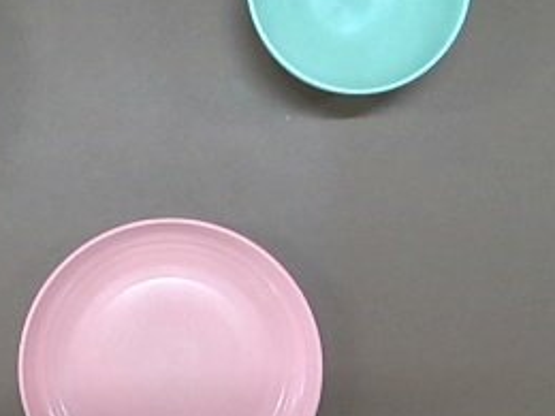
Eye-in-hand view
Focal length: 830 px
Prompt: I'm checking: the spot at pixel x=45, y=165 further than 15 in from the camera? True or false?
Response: True.

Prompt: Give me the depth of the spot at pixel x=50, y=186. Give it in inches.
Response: About 21.5 in.

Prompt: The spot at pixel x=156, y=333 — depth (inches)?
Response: About 21.6 in.

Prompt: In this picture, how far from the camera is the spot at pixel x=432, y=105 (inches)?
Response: About 22.8 in.

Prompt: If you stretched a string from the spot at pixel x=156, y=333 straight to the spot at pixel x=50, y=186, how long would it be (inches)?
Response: About 4.8 in.

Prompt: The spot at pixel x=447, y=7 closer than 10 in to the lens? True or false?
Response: False.

